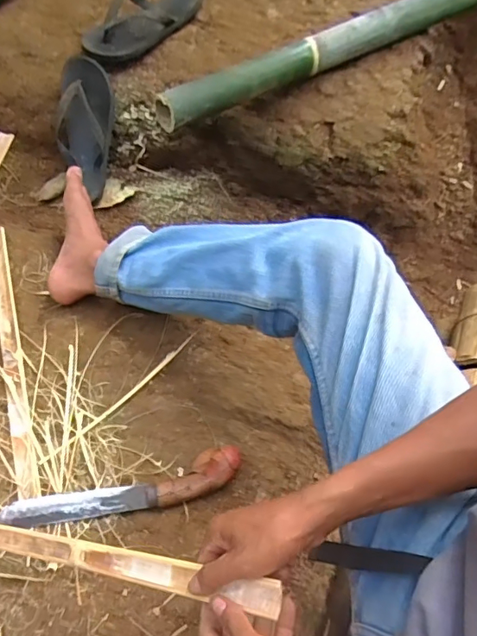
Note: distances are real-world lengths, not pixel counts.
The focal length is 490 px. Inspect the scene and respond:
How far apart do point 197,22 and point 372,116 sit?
402 mm

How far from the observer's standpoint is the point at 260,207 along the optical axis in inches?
41.65

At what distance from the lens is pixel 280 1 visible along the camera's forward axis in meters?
1.12

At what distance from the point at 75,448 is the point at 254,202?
0.62m

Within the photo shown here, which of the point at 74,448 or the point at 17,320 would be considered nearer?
the point at 74,448

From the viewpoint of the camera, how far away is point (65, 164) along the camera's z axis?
1.04 m

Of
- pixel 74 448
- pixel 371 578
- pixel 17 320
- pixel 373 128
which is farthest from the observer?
pixel 373 128

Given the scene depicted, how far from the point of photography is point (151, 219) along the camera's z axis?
1030 mm

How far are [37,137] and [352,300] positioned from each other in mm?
799

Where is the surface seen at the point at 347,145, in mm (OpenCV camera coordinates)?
(196, -312, 997)

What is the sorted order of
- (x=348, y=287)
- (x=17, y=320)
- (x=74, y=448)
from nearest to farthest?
1. (x=348, y=287)
2. (x=74, y=448)
3. (x=17, y=320)

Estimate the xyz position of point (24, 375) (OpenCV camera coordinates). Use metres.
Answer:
(-0.329, 0.090, 0.717)

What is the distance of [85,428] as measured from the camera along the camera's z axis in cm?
69.5

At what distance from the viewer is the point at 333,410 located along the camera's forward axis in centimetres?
53.1

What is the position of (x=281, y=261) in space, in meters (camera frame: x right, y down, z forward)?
(0.047, -0.063, 0.609)

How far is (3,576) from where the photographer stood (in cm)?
59.4

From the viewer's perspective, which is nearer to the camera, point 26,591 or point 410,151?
point 26,591

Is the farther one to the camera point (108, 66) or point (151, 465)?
point (108, 66)

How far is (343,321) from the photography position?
1.807 ft

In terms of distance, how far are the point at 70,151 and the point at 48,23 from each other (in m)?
0.29

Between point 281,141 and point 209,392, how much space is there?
0.53 m

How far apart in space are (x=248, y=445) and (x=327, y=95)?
685 millimetres

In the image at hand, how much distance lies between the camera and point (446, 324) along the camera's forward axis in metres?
0.80
